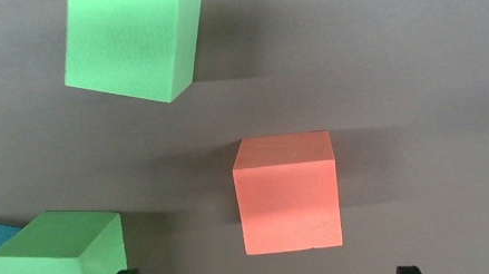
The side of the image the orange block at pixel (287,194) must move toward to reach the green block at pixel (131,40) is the left.
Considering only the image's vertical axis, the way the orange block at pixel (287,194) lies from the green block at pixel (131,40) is down.
